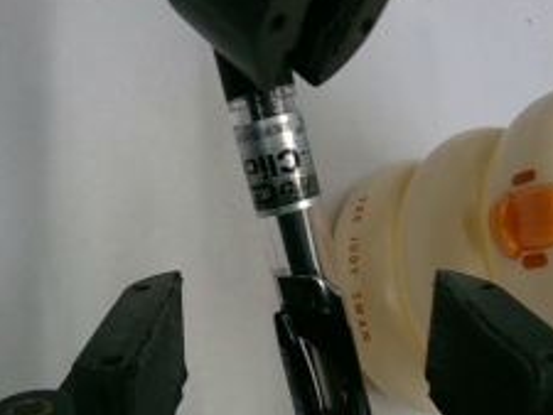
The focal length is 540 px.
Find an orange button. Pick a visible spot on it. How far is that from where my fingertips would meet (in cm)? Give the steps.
Where the fingertips would meet: pixel (303, 318), depth ~ 11.2 cm
Orange button: pixel (537, 217), depth ~ 13.3 cm
Forward = object depth - fingertip depth = 13.3 - 11.2 = 2.1 cm
Right of the fingertips ~ 6.0 cm
Down from the fingertips ~ -2.4 cm
Total distance = sqrt(forward**2 + right**2 + down**2) = sqrt(2.1**2 + 6.0**2 + (-2.4)**2) = 6.8 cm
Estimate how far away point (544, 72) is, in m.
0.370
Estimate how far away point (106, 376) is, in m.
0.068
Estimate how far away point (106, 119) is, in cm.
16.2
